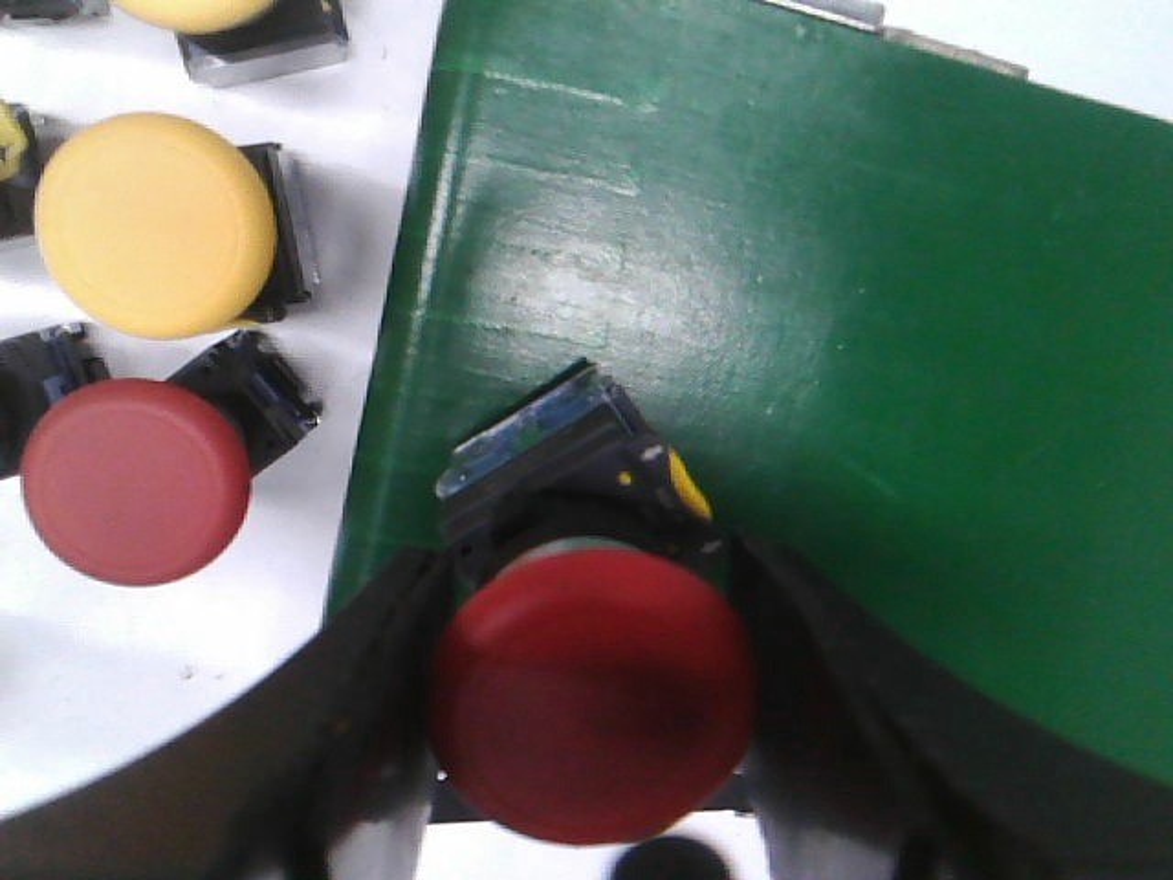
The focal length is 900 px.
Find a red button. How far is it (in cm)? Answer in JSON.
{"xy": [136, 475], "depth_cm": 16.1}
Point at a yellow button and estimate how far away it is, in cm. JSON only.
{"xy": [156, 220], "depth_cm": 15.7}
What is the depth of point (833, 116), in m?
0.173
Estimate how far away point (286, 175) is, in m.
0.208
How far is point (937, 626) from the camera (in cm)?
19.6
